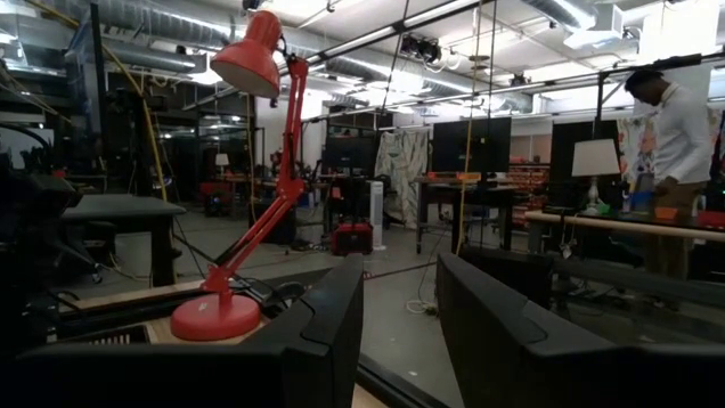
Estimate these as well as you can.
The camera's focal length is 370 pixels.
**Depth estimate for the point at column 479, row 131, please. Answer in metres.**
2.88

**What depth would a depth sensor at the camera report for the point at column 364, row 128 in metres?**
5.57

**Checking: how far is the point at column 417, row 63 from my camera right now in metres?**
5.54

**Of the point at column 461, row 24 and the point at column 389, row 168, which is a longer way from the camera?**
point at column 389, row 168

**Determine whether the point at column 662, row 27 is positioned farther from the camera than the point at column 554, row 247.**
Yes.

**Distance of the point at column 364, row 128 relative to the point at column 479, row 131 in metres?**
2.90

